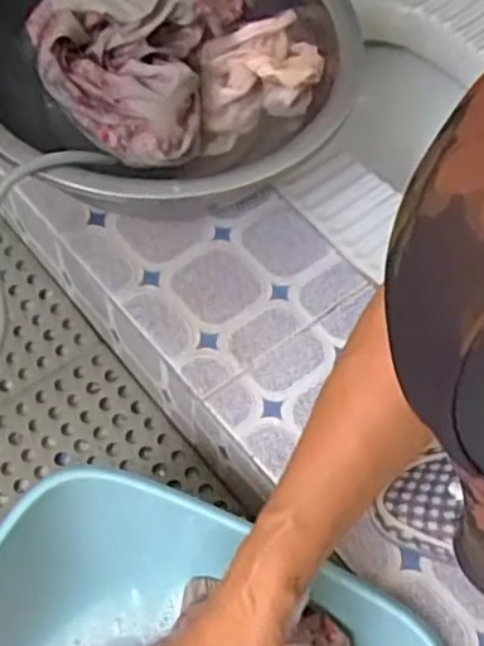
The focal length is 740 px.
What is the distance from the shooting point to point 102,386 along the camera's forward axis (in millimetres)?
676

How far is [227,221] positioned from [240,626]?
38.2 centimetres

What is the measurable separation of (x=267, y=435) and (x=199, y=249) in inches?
7.18

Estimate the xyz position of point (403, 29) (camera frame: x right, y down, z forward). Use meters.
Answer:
(0.170, -0.300, 0.830)

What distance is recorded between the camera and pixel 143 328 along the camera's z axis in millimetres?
594

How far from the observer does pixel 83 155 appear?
0.56 m

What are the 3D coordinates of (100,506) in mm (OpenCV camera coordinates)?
(-98, 128, 500)

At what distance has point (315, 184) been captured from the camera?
0.69 meters

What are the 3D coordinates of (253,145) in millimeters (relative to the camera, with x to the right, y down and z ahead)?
(10, -142, 643)

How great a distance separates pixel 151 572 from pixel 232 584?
0.20 m

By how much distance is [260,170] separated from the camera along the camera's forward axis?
0.55m

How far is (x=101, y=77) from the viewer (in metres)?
0.58

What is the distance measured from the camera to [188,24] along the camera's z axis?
0.65 meters

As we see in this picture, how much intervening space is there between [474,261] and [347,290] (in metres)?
0.46

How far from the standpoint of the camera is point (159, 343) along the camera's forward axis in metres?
0.59

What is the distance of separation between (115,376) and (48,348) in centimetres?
7.0

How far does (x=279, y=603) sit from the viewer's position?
0.36 metres
